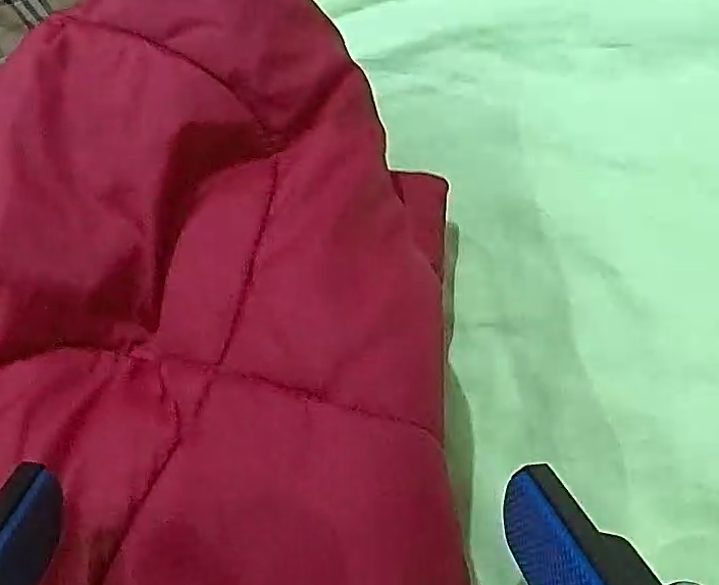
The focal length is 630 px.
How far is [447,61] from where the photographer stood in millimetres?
265

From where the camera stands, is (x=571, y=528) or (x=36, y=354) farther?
(x=36, y=354)

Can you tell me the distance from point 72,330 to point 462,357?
0.117 metres

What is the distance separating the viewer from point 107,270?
0.153m

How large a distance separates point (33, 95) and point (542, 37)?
0.210 metres

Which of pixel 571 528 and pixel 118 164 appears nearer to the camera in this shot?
pixel 571 528

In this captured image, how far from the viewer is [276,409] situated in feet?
0.446

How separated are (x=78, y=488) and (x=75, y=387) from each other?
28 millimetres

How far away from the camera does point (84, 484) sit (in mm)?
124

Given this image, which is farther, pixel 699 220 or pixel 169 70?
pixel 699 220

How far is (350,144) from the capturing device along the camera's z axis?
171 mm

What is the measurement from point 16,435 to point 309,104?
120 millimetres

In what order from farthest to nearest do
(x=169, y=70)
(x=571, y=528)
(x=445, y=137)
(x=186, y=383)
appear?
(x=445, y=137) > (x=169, y=70) > (x=186, y=383) > (x=571, y=528)

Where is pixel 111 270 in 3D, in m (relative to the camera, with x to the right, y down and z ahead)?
(-0.063, -0.006, 0.153)

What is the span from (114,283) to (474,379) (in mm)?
110

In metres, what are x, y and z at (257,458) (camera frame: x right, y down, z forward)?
(-0.021, 0.035, 0.128)

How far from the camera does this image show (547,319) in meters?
0.192

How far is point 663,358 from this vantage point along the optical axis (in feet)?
0.556

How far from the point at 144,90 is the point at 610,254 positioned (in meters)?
0.153

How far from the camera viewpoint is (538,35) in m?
0.258

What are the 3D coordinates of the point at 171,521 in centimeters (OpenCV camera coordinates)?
(-3.8, 4.7, 12.0)

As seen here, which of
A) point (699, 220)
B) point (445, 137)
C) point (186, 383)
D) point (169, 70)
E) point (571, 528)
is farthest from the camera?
point (445, 137)

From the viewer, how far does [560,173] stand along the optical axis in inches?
8.62
